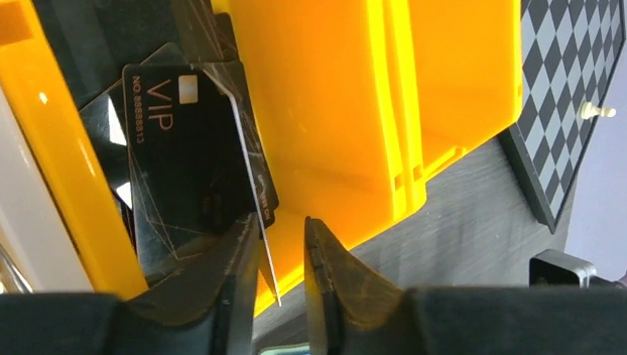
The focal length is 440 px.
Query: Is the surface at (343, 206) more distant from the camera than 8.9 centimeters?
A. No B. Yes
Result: B. Yes
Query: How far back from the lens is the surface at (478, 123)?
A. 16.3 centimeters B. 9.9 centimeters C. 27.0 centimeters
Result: C. 27.0 centimeters
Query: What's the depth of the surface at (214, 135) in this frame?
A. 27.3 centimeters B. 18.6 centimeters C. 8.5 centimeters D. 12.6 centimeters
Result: B. 18.6 centimeters
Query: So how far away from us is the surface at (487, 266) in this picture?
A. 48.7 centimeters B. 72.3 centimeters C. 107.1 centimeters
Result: A. 48.7 centimeters
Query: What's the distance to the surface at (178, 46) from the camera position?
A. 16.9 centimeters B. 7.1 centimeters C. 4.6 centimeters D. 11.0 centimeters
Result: A. 16.9 centimeters
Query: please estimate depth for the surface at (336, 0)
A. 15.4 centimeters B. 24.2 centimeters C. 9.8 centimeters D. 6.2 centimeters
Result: A. 15.4 centimeters
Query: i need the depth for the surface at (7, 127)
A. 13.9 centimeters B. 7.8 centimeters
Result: B. 7.8 centimeters
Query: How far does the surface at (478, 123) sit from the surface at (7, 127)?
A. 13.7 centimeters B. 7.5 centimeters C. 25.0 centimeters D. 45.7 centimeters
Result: C. 25.0 centimeters
